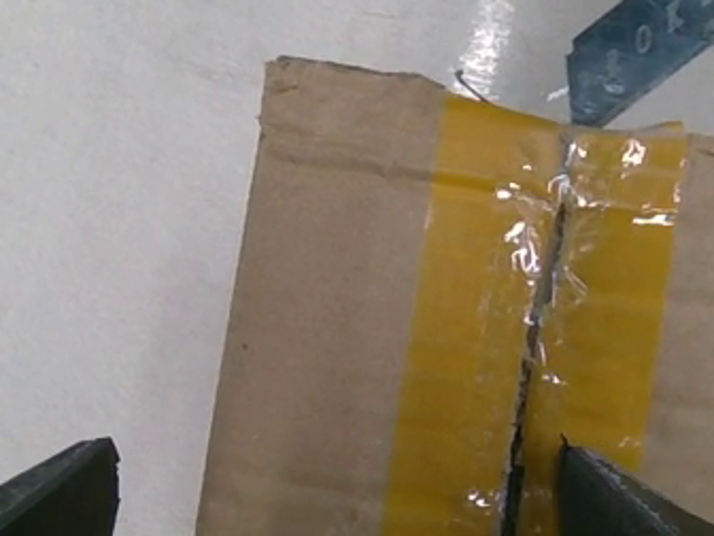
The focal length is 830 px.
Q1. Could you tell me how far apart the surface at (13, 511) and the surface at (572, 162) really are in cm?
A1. 10.5

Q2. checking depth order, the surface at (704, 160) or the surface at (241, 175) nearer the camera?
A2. surface at (704, 160)

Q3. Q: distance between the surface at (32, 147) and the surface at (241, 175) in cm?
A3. 7.8

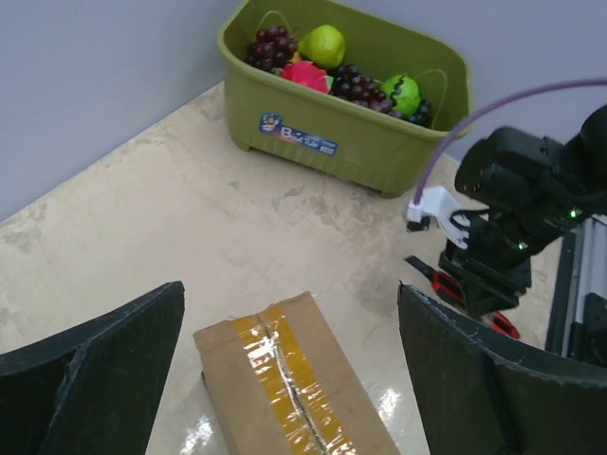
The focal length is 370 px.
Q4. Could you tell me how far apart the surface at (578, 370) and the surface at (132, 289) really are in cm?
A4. 47.0

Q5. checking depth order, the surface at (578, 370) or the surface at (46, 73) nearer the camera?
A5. surface at (578, 370)

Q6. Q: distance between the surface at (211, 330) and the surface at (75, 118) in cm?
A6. 36.4

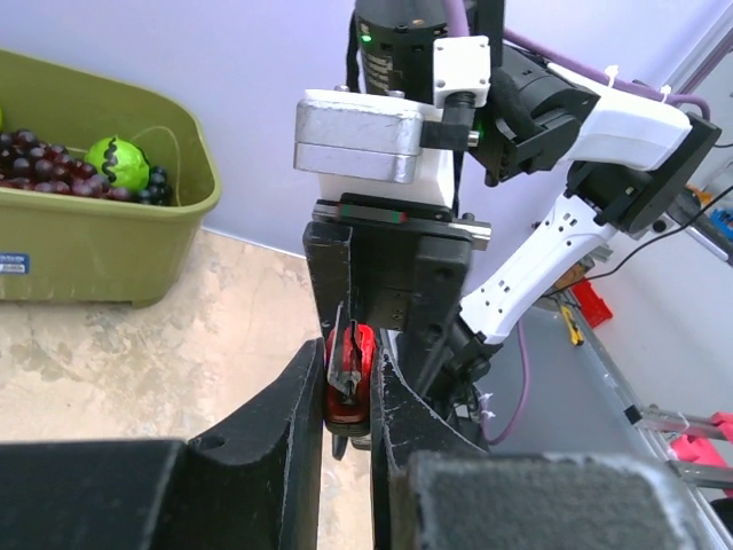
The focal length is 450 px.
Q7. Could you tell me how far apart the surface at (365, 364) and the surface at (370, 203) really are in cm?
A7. 8.9

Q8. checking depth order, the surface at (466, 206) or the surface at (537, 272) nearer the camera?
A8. surface at (537, 272)

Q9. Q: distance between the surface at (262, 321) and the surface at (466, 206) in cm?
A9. 42.8

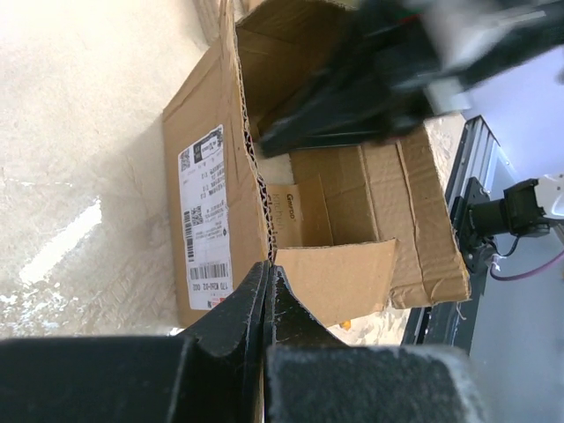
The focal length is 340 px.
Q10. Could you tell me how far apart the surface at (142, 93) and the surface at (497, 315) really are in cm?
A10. 69.1

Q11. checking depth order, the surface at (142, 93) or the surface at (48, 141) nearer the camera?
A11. surface at (48, 141)

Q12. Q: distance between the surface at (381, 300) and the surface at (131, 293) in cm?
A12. 19.8

